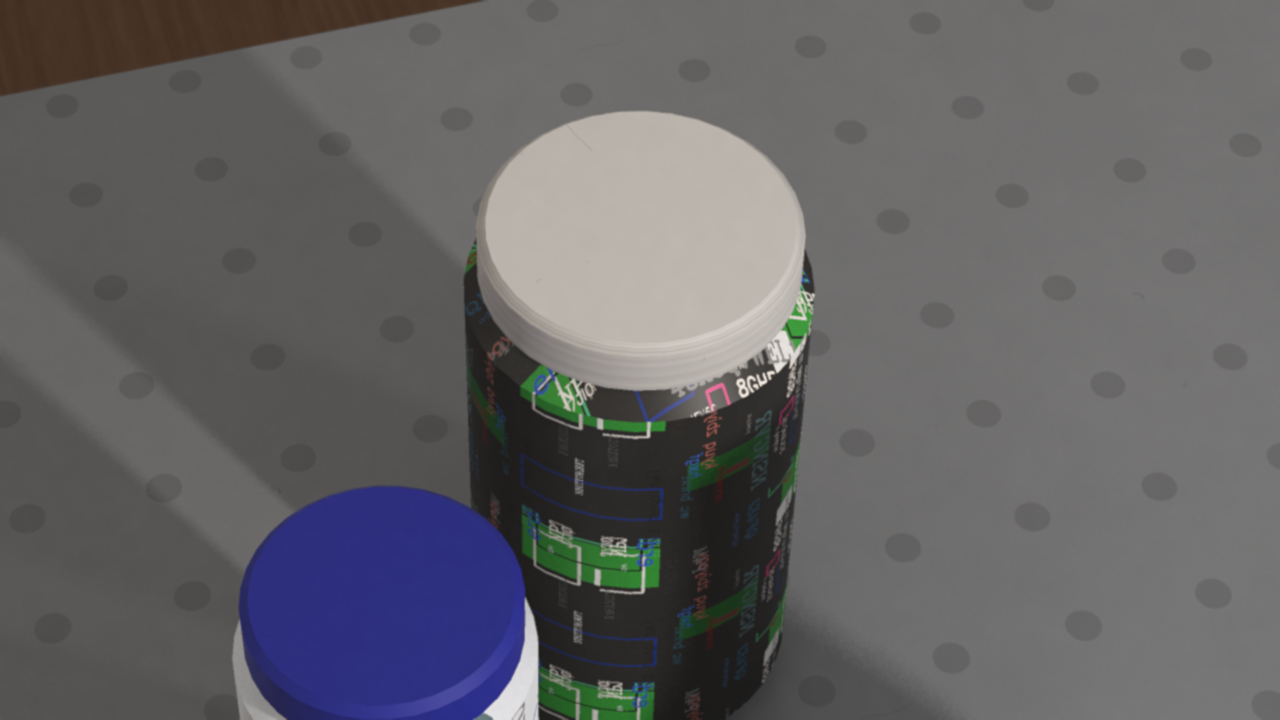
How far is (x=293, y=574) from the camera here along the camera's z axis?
2.236 feet

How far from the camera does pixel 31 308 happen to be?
882 millimetres

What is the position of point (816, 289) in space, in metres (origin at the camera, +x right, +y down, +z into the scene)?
(0.048, -0.019, 0.892)

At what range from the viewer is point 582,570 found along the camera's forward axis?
0.738 metres

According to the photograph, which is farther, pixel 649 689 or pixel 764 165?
pixel 649 689

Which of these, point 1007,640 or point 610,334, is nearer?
point 610,334

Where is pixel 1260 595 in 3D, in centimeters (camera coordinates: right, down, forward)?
(15.7, 6.0, 83.0)

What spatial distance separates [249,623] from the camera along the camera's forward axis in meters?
0.674

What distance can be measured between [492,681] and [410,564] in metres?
0.032

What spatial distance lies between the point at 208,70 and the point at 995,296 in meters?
0.235

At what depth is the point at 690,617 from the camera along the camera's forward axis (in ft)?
2.470

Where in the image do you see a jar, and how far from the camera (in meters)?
(641, 407), 0.693 meters

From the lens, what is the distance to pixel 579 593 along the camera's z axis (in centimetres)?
74.5

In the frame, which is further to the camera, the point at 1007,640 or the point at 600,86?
the point at 600,86

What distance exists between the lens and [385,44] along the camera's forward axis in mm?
948

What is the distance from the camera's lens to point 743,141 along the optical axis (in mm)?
718

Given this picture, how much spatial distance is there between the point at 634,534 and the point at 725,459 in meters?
0.029
